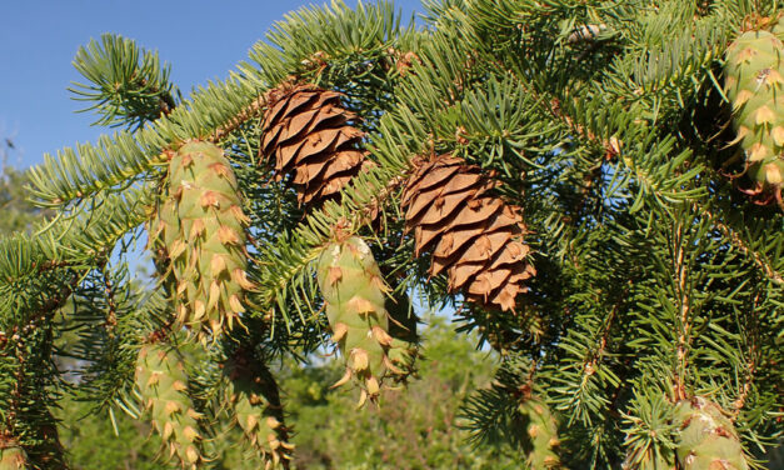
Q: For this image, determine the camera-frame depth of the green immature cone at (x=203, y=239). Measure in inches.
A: 20.1
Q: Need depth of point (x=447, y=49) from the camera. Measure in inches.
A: 22.7
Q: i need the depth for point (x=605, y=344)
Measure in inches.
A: 24.2
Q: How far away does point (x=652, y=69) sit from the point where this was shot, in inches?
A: 20.8
